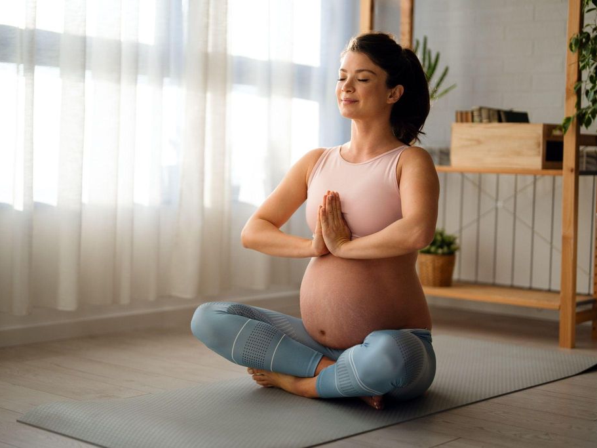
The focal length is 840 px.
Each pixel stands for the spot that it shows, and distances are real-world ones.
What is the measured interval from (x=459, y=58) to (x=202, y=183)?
146 centimetres

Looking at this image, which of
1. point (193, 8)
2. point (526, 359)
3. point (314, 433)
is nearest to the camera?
point (314, 433)

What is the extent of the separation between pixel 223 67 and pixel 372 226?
1.63 metres

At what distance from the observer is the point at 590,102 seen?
3.13 m

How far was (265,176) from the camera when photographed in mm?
3751

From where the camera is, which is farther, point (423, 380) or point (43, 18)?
point (43, 18)

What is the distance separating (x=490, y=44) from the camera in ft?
12.9

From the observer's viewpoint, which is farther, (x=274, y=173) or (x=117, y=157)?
(x=274, y=173)

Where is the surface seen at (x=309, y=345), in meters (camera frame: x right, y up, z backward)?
(0.03, -0.32, -2.21)

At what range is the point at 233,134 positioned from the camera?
3.63 meters

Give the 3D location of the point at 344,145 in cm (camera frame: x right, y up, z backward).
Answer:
(13, 21, -229)

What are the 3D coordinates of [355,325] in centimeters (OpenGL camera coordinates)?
(14, -25, -210)

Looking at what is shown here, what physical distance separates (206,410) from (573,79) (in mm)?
1831

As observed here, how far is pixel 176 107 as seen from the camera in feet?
11.1

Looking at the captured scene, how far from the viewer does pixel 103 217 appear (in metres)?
3.11

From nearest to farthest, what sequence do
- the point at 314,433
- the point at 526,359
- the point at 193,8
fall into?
the point at 314,433, the point at 526,359, the point at 193,8

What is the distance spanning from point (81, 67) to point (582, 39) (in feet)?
5.79

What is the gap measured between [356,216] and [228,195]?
1.54 meters

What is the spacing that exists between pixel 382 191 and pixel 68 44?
1430 millimetres

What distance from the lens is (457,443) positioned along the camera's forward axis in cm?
184

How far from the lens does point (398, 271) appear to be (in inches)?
83.0

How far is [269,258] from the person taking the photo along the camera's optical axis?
3784mm

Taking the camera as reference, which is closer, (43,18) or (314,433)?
(314,433)
